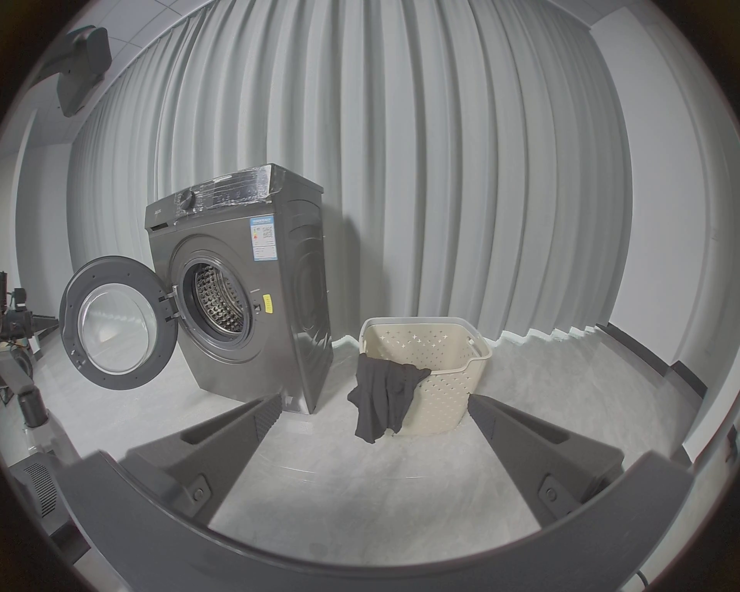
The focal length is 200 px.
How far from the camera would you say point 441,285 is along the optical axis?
1.021 m

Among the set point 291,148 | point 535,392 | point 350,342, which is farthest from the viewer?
point 350,342

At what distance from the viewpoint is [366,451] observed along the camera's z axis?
1.868ft

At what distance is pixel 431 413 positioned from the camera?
1.878ft

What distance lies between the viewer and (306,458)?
53.5 centimetres

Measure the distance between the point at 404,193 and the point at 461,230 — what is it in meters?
0.359

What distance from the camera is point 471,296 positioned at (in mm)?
1048

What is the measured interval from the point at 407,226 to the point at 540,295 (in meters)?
0.988

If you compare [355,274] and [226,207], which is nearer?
[226,207]

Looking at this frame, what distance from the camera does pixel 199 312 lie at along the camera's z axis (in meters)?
0.631

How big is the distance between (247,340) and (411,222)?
85.4 cm

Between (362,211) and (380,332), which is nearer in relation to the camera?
(380,332)

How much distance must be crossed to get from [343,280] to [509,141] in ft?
3.909

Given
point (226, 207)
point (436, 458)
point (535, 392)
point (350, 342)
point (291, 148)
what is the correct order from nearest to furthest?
point (226, 207), point (436, 458), point (535, 392), point (291, 148), point (350, 342)

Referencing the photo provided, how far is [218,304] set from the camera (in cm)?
72.2

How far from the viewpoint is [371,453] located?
0.564 m

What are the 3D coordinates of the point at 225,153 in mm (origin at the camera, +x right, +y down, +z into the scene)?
(-821, -803, 819)

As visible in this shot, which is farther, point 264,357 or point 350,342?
point 350,342

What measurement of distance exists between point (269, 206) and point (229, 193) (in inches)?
4.94

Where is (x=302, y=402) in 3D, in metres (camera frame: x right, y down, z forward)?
(-0.253, 0.398, 0.665)

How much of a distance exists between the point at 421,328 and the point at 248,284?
60.3 cm

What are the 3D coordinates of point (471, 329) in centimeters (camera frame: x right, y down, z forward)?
(35.2, 12.1, 65.2)

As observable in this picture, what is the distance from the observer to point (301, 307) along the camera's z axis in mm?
618
